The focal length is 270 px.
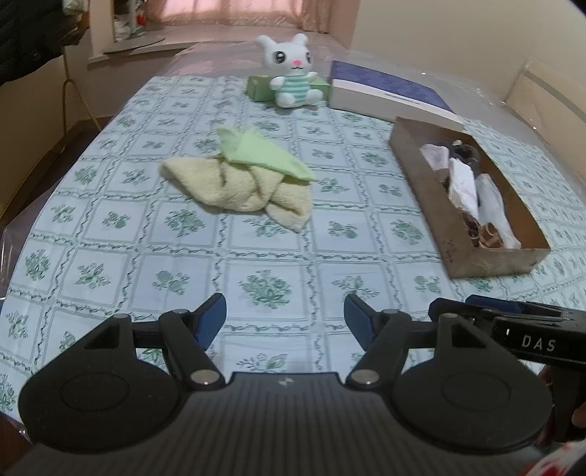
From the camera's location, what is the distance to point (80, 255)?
0.873 ft

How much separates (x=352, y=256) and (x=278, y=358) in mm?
151

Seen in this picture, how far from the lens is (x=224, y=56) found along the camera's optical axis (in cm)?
81.8

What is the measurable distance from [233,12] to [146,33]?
64.8 centimetres

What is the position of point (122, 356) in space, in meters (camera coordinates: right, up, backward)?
(-0.046, -0.035, -0.061)

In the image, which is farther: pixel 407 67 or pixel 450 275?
pixel 407 67

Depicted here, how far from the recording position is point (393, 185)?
1.404 feet

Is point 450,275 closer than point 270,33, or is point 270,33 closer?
point 450,275

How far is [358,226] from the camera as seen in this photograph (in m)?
0.358

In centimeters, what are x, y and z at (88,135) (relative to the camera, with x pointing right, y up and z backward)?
(-123.5, 60.5, -130.2)

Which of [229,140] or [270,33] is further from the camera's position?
[270,33]

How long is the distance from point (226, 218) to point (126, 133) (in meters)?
0.301

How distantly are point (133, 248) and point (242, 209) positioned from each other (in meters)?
0.145

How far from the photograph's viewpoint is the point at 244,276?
28.7 centimetres

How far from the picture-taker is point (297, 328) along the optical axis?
258mm

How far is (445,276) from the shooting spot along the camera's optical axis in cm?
31.7

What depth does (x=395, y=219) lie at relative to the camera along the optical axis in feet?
1.232

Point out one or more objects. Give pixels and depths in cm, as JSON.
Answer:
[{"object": "flat purple-topped box", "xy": [388, 92], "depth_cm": 59.2}, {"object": "pale yellow towel", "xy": [234, 189], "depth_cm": 32.4}, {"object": "light green cloth", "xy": [262, 152], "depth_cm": 34.5}, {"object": "small green box", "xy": [260, 88], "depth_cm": 55.8}, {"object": "white plush bunny", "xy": [293, 71], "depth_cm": 51.3}, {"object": "floral tablecloth", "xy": [264, 253], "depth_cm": 31.1}]
